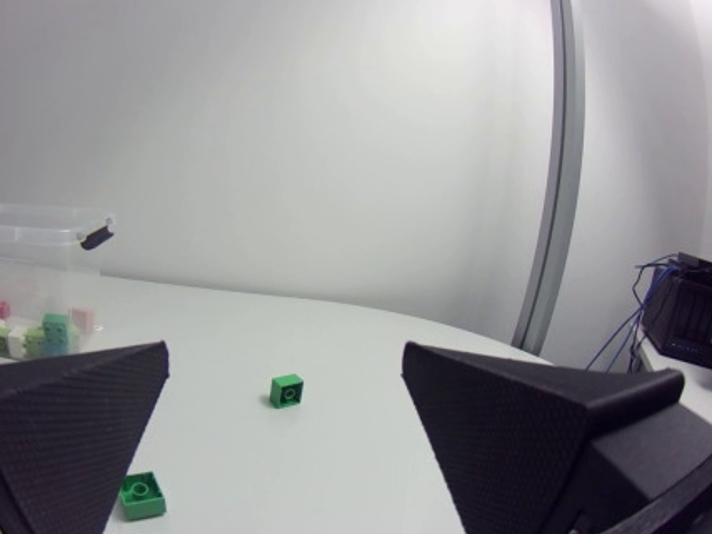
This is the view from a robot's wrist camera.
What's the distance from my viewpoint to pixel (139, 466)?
From the lens, pixel (139, 466) is about 25.5 centimeters away.
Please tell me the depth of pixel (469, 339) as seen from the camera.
Pixel (469, 339) is at a depth of 71.1 centimeters.
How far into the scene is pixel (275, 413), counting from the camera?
The distance between the lens and pixel (275, 413) is 39.0 centimeters.
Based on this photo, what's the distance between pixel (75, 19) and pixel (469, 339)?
distance from pixel (75, 19) to pixel (469, 339) is roughly 110.6 centimeters
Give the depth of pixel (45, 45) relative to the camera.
From the viewpoint of this photo, pixel (45, 45) is 53.8 centimeters away.
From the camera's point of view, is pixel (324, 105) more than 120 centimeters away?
No
